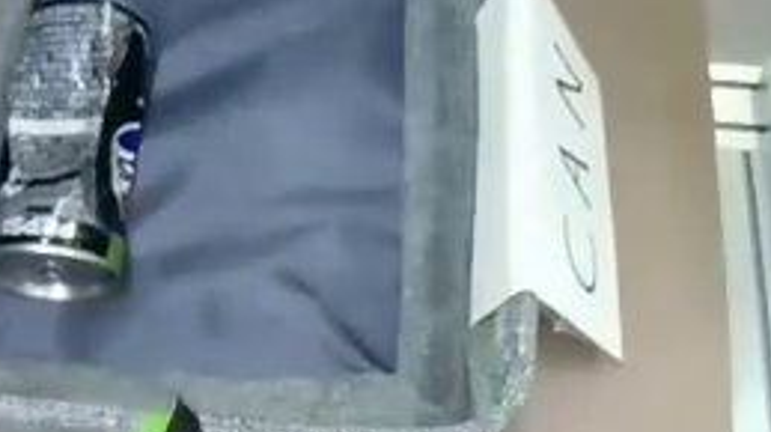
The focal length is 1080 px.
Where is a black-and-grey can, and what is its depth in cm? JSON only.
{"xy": [81, 78], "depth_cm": 38.6}
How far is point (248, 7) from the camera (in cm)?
44.4
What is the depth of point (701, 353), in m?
0.40
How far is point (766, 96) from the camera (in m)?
0.58
